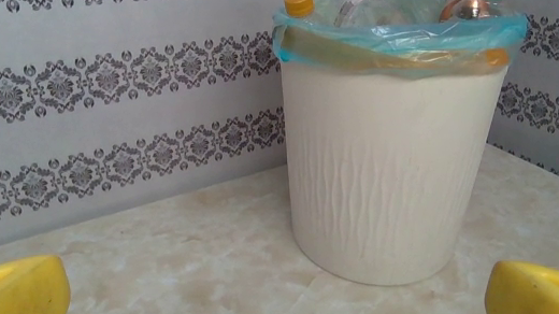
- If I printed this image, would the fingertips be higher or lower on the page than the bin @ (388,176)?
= Lower
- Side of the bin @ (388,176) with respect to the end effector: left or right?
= right
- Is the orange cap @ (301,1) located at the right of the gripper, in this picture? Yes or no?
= Yes
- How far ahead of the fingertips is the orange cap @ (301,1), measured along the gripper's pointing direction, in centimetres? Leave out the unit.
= 39
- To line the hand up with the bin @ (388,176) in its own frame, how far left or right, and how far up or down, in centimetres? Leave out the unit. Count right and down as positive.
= 11, 16
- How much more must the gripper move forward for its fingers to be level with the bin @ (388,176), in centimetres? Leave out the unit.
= 29
